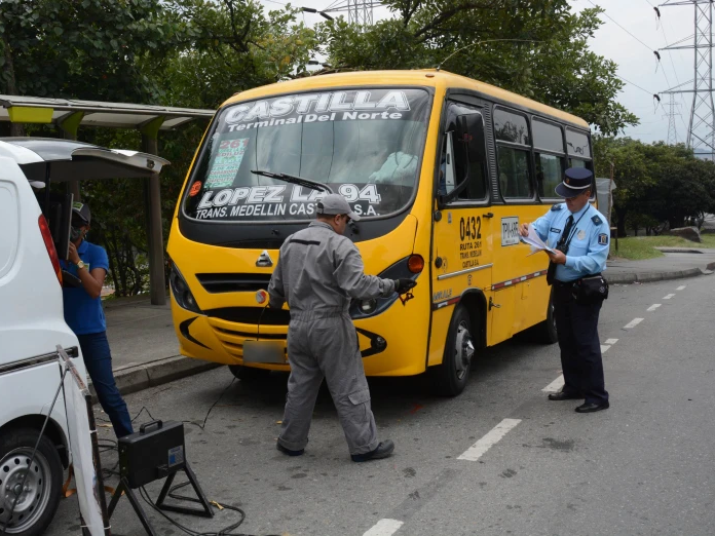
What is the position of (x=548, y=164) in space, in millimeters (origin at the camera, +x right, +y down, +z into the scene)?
(2153, -1167, 9630)

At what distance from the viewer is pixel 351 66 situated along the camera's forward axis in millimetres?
14781

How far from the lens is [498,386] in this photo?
25.0 ft

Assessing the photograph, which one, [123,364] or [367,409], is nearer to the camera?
[367,409]

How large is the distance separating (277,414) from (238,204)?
167 centimetres

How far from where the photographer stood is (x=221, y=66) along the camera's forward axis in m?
14.5

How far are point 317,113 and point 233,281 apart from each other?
5.09ft

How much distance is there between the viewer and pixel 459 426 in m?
6.21

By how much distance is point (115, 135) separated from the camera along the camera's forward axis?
553 inches

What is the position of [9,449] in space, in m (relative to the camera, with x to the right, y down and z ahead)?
(-1.61, 0.84, 3.92)

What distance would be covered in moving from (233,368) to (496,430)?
100.0 inches

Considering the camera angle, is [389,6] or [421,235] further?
[389,6]

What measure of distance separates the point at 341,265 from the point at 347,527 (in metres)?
1.56

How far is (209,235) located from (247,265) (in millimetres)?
503

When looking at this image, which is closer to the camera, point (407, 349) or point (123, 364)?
point (407, 349)

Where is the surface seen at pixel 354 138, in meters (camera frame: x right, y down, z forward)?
(-0.02, -1.01, 6.61)

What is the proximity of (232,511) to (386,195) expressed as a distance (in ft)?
8.80

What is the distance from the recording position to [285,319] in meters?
6.19

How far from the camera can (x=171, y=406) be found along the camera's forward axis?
7.09 metres

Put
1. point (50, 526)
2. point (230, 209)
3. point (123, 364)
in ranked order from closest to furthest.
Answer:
point (50, 526)
point (230, 209)
point (123, 364)

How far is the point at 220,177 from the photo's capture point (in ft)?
22.9

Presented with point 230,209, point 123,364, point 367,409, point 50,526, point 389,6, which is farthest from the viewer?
point 389,6

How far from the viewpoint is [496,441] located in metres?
5.83
